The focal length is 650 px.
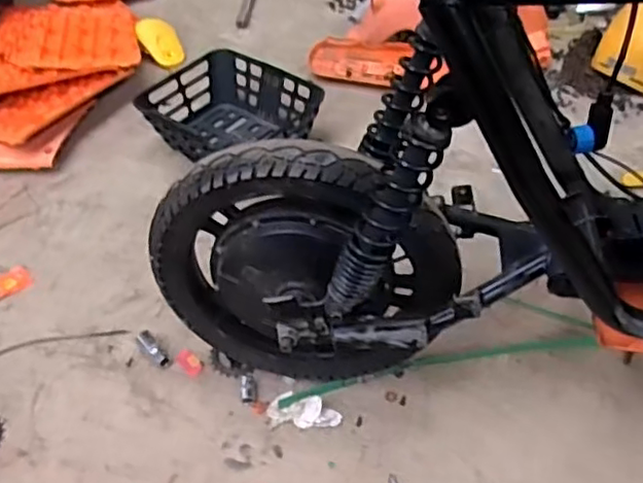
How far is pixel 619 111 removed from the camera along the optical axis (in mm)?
1357

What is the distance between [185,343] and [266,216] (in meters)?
0.340

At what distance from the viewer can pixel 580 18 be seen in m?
1.582

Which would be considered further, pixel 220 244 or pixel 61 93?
pixel 61 93

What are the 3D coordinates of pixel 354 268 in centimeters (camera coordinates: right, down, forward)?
(3.3, 2.8, 65.6)

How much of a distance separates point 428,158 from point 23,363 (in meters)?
0.745

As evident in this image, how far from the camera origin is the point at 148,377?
959mm

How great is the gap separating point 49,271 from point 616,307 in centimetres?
90.4

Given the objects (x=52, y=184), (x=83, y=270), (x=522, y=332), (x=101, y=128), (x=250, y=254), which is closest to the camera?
(x=250, y=254)

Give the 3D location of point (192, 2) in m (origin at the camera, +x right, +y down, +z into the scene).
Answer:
(-0.344, -0.633, 1.752)

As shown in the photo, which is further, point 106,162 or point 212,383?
point 106,162

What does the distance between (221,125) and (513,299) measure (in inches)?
28.34

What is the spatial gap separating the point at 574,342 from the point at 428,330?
0.377 metres

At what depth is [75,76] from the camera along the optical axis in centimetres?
140.4

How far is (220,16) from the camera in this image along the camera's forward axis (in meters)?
1.697

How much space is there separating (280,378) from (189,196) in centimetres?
34.3

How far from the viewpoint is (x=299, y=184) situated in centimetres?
69.6

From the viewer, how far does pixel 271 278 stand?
0.786 meters

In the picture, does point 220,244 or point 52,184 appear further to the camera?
point 52,184

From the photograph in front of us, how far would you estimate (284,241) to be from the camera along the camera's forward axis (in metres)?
0.756

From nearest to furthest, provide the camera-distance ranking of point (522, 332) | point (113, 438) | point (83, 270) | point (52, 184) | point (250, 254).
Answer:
point (250, 254)
point (113, 438)
point (522, 332)
point (83, 270)
point (52, 184)

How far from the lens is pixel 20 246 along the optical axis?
3.810ft

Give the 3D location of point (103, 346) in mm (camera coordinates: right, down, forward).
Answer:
(-344, 166, 1009)
